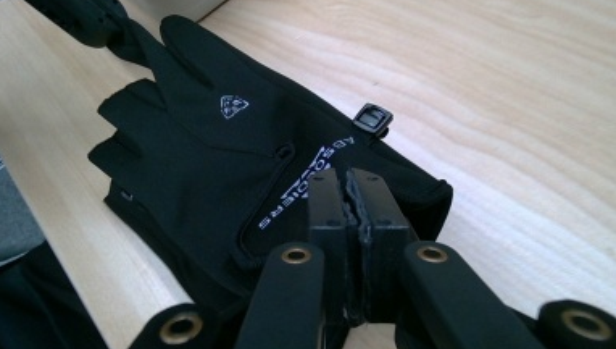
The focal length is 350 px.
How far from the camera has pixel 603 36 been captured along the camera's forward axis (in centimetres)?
23.8

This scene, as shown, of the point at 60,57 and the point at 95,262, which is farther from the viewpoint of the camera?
the point at 60,57

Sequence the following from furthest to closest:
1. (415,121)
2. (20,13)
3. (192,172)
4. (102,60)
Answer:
1. (20,13)
2. (102,60)
3. (415,121)
4. (192,172)

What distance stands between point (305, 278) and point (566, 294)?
17.3 centimetres

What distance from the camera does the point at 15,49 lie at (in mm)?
339

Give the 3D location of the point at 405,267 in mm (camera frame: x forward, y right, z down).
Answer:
(71, 20, 19)

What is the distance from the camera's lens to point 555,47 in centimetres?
24.0

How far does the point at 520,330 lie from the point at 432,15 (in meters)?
0.273

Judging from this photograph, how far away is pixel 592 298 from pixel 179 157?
8.62 inches

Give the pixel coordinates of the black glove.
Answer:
[237,163]

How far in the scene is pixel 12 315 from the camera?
251 mm

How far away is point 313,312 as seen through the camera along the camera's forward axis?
5.6 cm

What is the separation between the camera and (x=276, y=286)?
0.204ft

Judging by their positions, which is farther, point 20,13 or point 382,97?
point 20,13

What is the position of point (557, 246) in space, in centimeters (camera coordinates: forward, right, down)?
(18.2, 13.1, 3.8)

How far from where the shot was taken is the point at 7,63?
0.332 metres

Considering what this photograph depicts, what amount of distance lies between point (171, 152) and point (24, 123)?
19.4 centimetres

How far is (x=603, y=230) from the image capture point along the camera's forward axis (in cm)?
18.2
